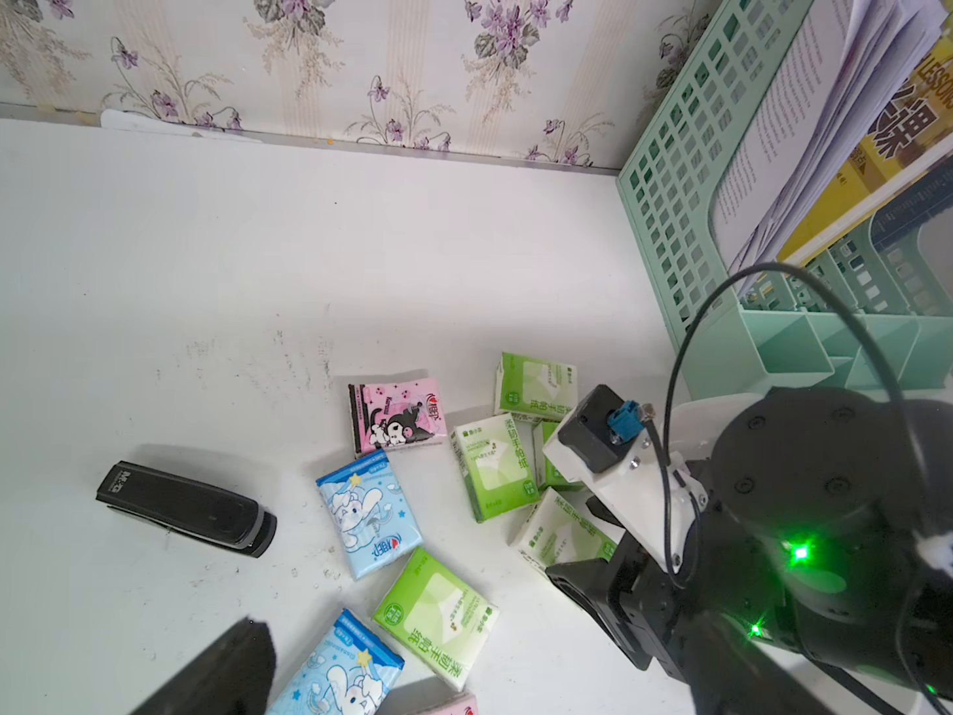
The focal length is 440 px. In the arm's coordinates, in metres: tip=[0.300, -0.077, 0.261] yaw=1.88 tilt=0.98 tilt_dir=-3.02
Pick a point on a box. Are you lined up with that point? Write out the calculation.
Box: pixel (488, 449)
Where the gripper would land if lowered vertically: (394, 637)
Gap right in the picture ≈ 0.065 m
Gap up in the picture ≈ 0.126 m
Picture right, in the arm's axes = (cos(yaw), sin(yaw)) = (cos(1.88), sin(1.88)) = (-0.304, 0.953)
Picture up, in the arm's axes = (-sin(yaw), cos(yaw)) = (-0.953, -0.304)
Move = gap right × picture right + gap up × picture up = 0.065 × (-0.304, 0.953) + 0.126 × (-0.953, -0.304) = (-0.140, 0.024) m
Goal = tip + move = (0.300, -0.077) + (-0.140, 0.024) = (0.160, -0.053) m
Distance to move = √((-0.140)² + 0.024²) = 0.142 m
Lined up (within 0.02 m)? 0.142 ≥ 0.02, so no
